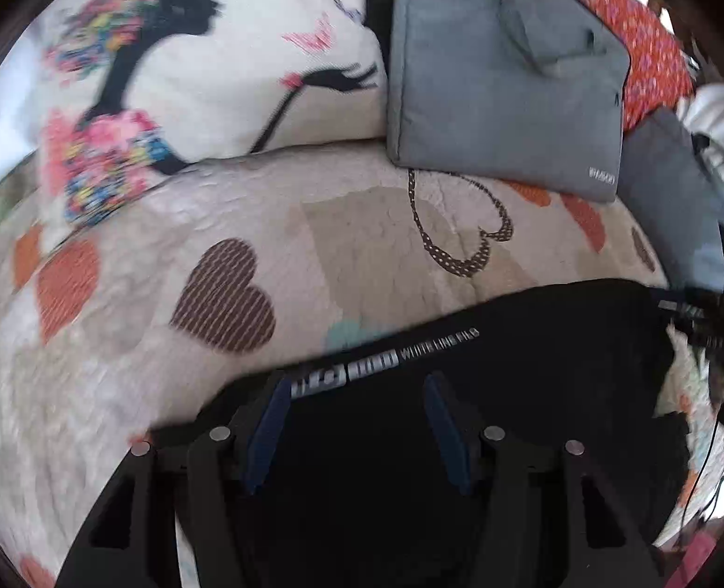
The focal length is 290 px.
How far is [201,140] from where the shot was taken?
0.174 meters

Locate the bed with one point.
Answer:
(358, 249)

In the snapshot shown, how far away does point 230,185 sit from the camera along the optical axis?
209 millimetres

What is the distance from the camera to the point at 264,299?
18.0cm

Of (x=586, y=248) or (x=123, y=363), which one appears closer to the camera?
(x=123, y=363)

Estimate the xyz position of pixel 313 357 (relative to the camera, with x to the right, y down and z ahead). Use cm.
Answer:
(-2.9, 3.9, 17.1)

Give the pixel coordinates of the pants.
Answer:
(521, 407)

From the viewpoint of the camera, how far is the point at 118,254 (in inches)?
6.54

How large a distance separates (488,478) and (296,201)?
0.215m

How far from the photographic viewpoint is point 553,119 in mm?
231

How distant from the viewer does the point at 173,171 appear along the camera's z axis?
184mm

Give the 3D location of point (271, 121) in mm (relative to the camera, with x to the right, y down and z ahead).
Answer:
(-71, -137, 189)

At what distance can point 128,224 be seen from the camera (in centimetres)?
17.5

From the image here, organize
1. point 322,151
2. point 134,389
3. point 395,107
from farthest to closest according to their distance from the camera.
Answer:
point 322,151 > point 395,107 > point 134,389

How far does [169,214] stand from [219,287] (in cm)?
8.5

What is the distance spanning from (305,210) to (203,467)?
191 millimetres

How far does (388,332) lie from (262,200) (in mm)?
141

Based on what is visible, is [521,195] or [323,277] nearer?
[323,277]

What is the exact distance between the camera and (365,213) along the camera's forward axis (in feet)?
0.722
